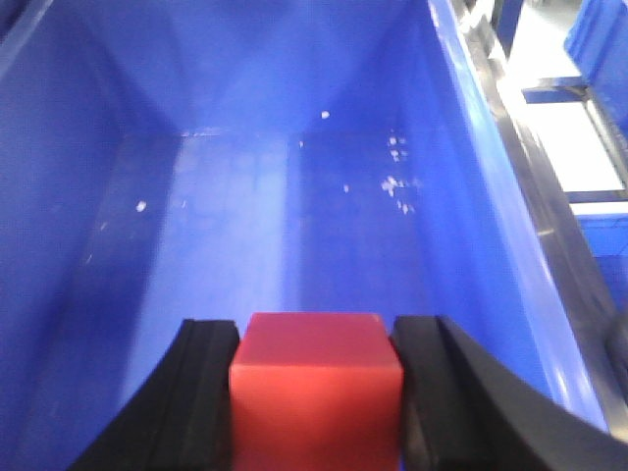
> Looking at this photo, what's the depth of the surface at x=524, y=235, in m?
0.254 m
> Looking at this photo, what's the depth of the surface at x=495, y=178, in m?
0.279 m
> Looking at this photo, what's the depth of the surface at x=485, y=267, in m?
0.285 m
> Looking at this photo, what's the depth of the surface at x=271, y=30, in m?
0.469 m
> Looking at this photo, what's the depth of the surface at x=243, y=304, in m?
0.419 m
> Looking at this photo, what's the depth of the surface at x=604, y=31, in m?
0.836 m
